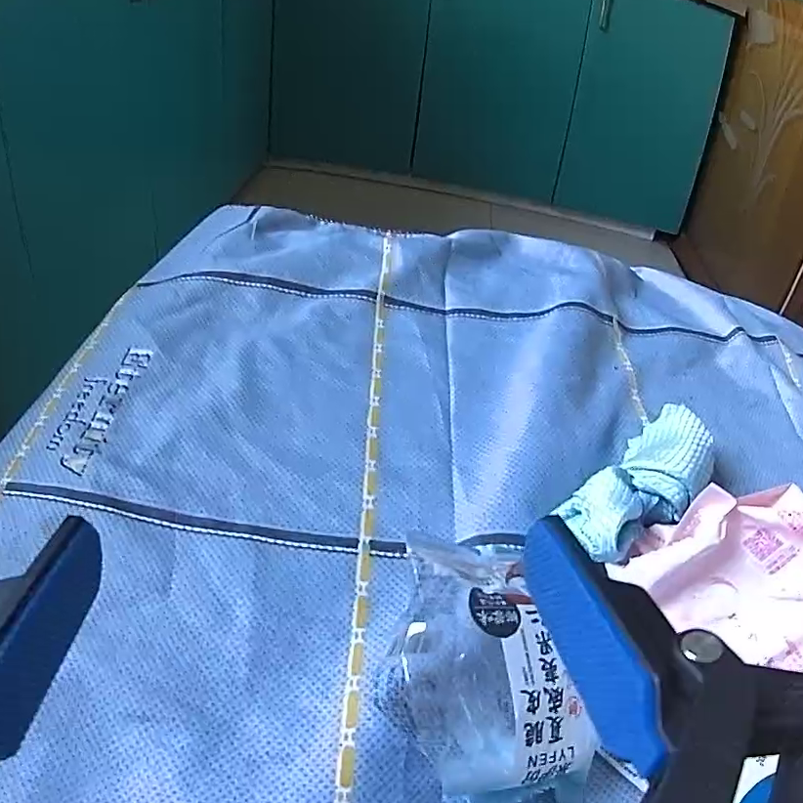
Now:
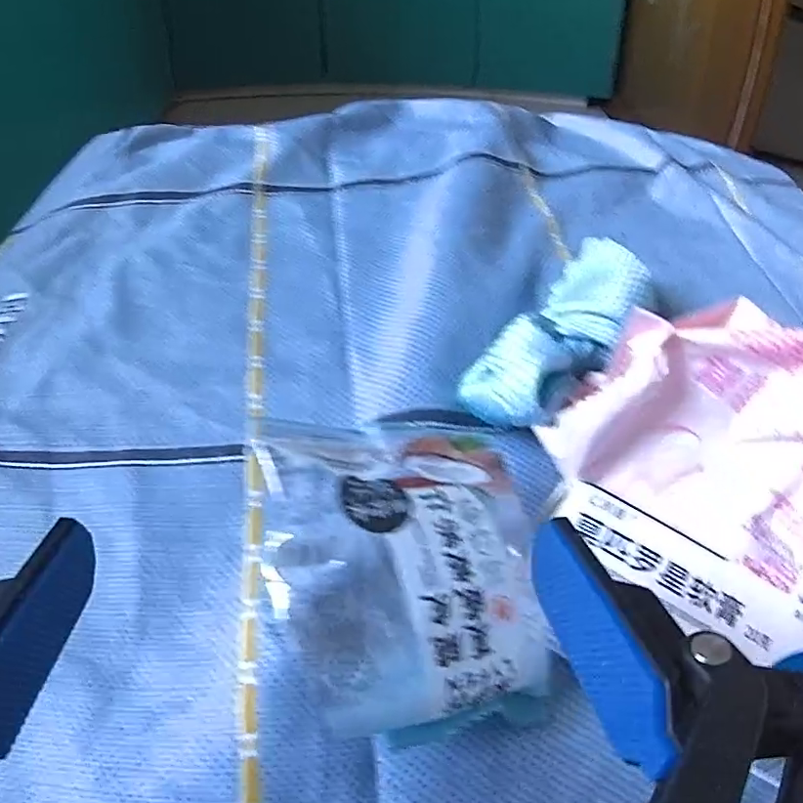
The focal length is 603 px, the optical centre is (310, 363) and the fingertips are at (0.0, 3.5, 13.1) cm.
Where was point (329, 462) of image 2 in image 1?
[459, 574]
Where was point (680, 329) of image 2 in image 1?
[740, 505]
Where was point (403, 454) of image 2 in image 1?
[509, 574]
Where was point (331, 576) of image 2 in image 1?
[433, 664]
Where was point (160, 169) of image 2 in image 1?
[289, 259]
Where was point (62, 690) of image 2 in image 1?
[166, 730]
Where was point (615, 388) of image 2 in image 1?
[682, 545]
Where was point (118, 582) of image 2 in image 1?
[233, 643]
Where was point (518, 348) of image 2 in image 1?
[603, 496]
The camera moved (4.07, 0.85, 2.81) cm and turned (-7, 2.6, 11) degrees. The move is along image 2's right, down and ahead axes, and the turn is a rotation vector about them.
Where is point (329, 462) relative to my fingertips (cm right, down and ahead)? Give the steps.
Match in image 1: (459, 574)
Lens distortion: too large to triangulate
Estimated depth ≈ 14.1 cm
Right of the camera = (x - centre x) * depth / focal length = (329 - 310) * 14.1 / 603 = 0.4 cm
Down from the camera = (y - centre y) * depth / focal length = (462 - 363) * 14.1 / 603 = 2.3 cm
From the fingertips = (right, down, depth) - fingertips = (0.4, 2.3, 14.1) - (0.0, 3.5, 13.1) = (0.4, -1.2, 1.0) cm
Would the fingertips close on that exact spot? maybe
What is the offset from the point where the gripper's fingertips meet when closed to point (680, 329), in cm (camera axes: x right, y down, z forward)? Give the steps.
Match in image 1: (740, 505)
Lens distortion: too large to triangulate
Estimated depth ≈ 13.7 cm
Right of the camera ≈ 9.8 cm
Down from the camera ≈ -0.9 cm
From the fingertips = (right, down, depth) - fingertips = (9.8, -0.9, 13.7) - (0.0, 3.5, 13.1) = (9.8, -4.4, 0.6) cm
Would the fingertips close on that exact spot? no
